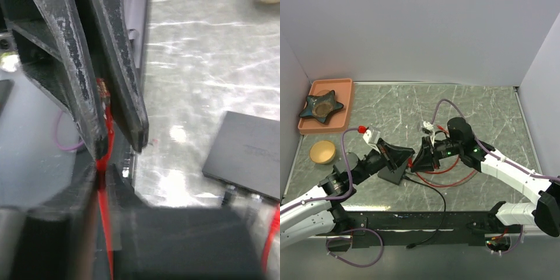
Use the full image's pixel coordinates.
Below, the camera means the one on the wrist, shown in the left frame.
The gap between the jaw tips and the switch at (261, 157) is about 24 cm.
